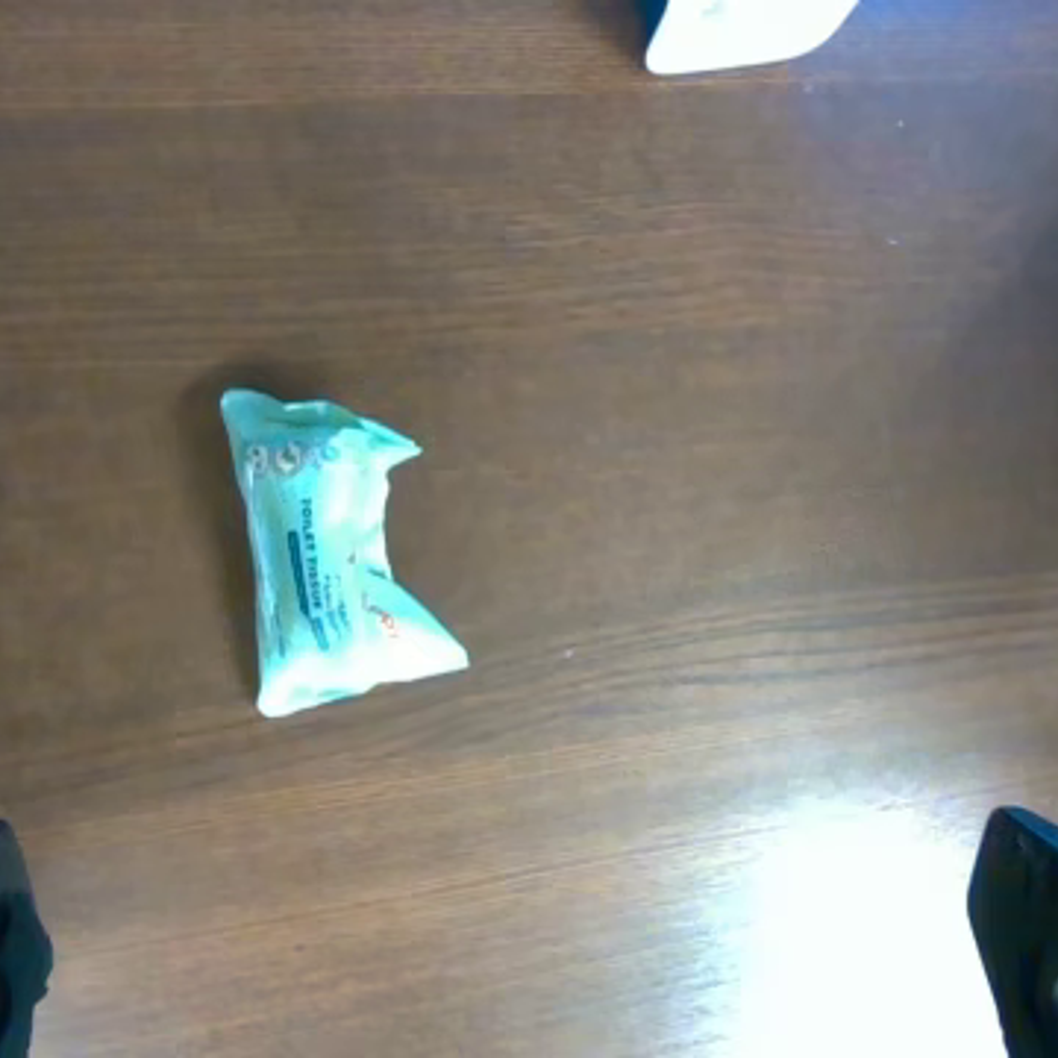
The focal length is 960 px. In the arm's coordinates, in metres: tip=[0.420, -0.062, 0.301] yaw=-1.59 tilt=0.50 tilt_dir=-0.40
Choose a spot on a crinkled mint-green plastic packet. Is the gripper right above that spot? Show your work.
Crinkled mint-green plastic packet: at (351, 636)
Spot straight below the gripper: (363, 623)
Offset right in the picture: about -0.004 m
Offset up in the picture: about -0.005 m
Picture right, in the arm's axes = (cos(yaw), sin(yaw)) = (cos(-1.59), sin(-1.59)) = (-0.019, -1.000)
Picture up, in the arm's axes = (-sin(yaw), cos(yaw)) = (1.000, -0.019)
Move = offset right * picture right + offset up * picture up = -0.004 * (-0.019, -1.000) + (-0.005) * (1.000, -0.019) = (-0.005, 0.004) m
Goal = tip + move = (0.420, -0.062) + (-0.005, 0.004) = (0.415, -0.058) m
Distance to move = sqrt((-0.005)^2 + 0.004^2) = 0.006 m
Lined up (within 0.02 m)? 0.006 < 0.02, so yes
